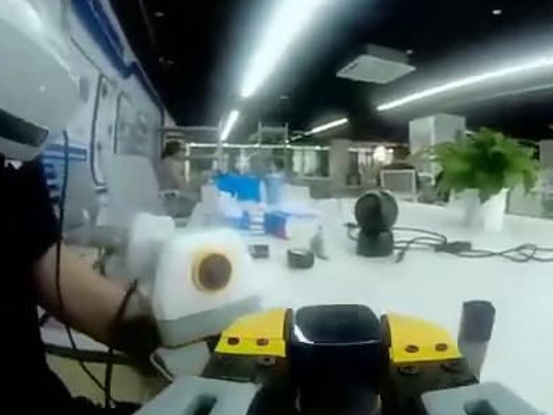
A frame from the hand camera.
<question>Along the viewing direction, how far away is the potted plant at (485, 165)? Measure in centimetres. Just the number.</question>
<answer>64.0</answer>
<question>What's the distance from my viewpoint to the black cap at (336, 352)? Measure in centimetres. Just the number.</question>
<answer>8.5</answer>
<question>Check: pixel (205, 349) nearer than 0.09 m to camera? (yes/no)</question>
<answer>no</answer>
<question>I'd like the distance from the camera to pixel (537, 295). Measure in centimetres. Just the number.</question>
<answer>27.5</answer>
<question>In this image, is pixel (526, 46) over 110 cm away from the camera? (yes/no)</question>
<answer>yes</answer>
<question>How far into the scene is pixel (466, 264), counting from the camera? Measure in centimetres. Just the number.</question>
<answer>45.3</answer>
